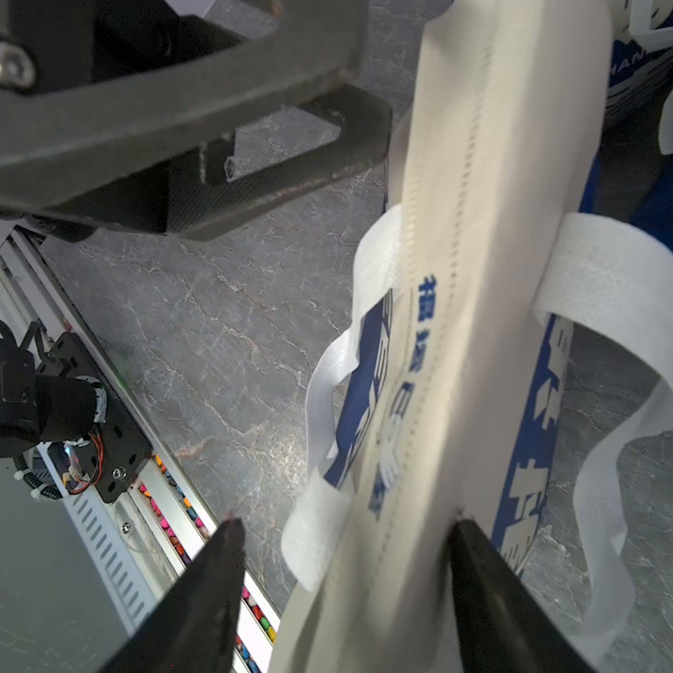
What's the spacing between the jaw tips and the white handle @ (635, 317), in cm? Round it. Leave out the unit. 8
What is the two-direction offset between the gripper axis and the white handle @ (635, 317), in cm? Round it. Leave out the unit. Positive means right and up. (7, 5)
